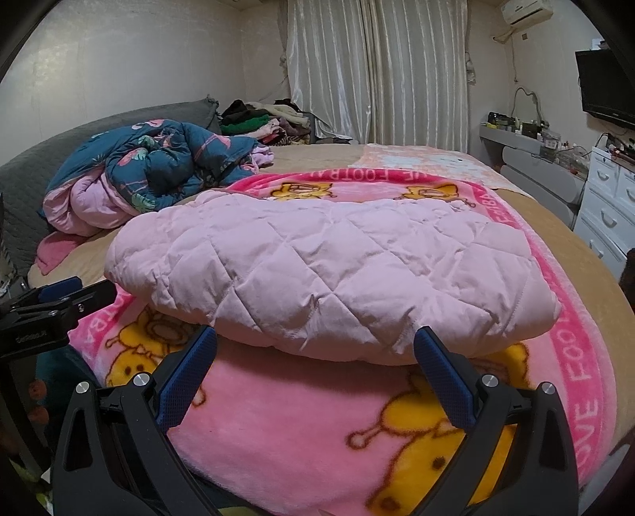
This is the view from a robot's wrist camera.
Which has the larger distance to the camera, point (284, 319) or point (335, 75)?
point (335, 75)

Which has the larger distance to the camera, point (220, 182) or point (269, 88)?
point (269, 88)

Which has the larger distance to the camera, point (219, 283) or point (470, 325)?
point (219, 283)

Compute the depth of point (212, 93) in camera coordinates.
about 2036 mm

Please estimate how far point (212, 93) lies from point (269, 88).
about 801 mm

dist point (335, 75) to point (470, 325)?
about 3018 mm

